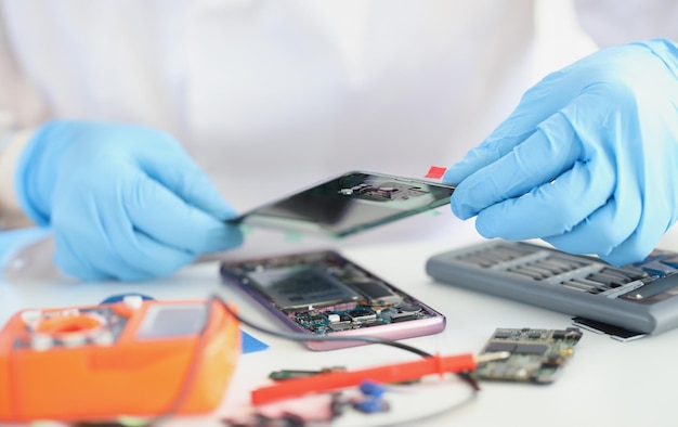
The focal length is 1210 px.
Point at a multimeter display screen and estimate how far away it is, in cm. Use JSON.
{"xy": [173, 321], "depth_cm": 56.7}
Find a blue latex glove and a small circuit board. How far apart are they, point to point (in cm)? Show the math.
Blue latex glove: at (120, 199), depth ≈ 79.5 cm
Small circuit board: at (529, 354), depth ≈ 61.4 cm
Gap in the image plane ≈ 25.3 cm
Depth gap = 79.5 - 61.4 = 18.1 cm
Distance = sqrt(gap in the image plane^2 + depth gap^2) = sqrt(25.3^2 + 18.1^2) = 31.1 cm
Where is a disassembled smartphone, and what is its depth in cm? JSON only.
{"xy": [331, 298], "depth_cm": 69.4}
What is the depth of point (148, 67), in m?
0.95
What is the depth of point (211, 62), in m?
0.91
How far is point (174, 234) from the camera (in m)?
0.81
